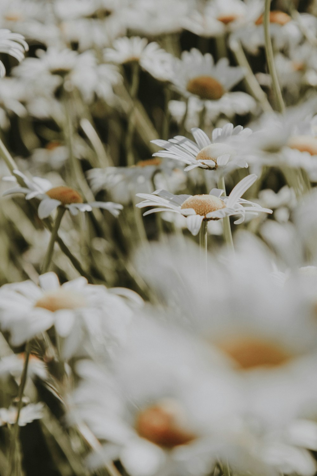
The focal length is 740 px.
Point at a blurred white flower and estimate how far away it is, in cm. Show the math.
Location: (58, 197)
Opposite edges: (6, 190), (119, 212)
Span in pixels = sqrt((119 - 6)^2 + (212 - 190)^2) = 115 px
Actual span ≈ 4.9 cm
Depth = focal length * actual span / span in pixels = 740 * 4.9 / 115 = 31.5 cm
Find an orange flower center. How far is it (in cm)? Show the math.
Location: (254, 352)
Opposite edges: (216, 344), (290, 358)
Span in pixels = sqrt((290 - 216)^2 + (358 - 344)^2) = 75 px
Actual span ≈ 2.0 cm
Depth = focal length * actual span / span in pixels = 740 * 2.0 / 75 = 19.7 cm
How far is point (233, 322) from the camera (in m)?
0.208
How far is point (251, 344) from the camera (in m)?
0.201
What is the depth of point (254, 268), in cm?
21.0
